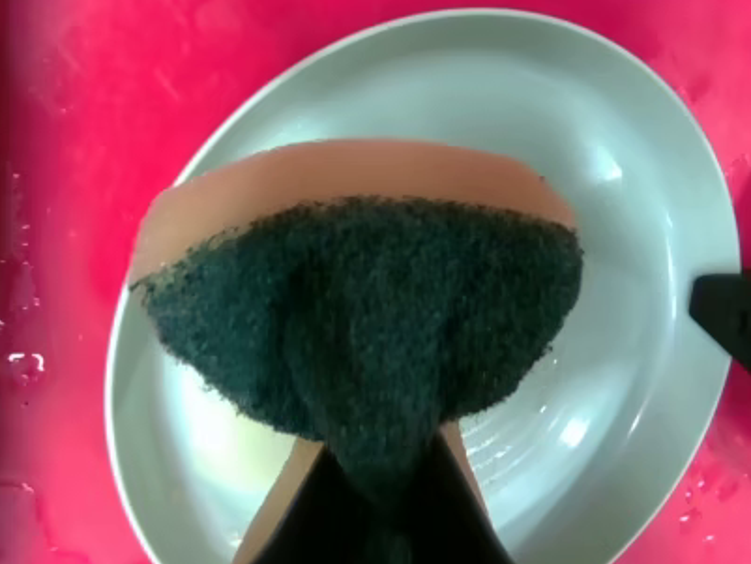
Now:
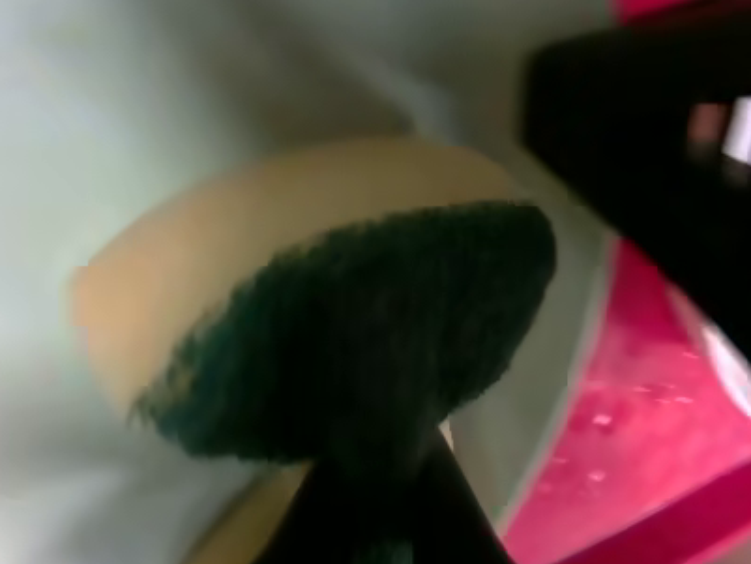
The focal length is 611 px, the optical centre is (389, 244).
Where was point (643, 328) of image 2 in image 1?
[746, 426]
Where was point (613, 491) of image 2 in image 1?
[724, 552]
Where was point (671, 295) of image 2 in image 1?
out of view
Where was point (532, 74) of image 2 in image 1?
[699, 282]
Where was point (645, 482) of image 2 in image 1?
[747, 550]
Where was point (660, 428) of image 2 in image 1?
out of view
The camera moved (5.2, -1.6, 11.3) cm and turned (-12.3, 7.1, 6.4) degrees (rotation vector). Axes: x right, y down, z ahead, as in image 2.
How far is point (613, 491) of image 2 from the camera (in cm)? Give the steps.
In image 1: (724, 552)
Lens distortion: small
Without the rotation = (724, 552) rotated by (12.3, -7.1, -6.4) degrees = (633, 360)
Shift in y = 360 - 491 = -131 px
Pixels from centre = 360 - 244 = 116 px
Depth = (focal length * move down - pixels from centre * move ahead) / shift = (611 * (-1.6) - 116 * 11.3) / (-131) = (-977.6 - 1310.8) / (-131) = -2288.4 / (-131) = 17.5 cm
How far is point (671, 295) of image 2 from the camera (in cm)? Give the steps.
In image 1: out of view, so can't triangulate
Depth by eye: about 14.9 cm
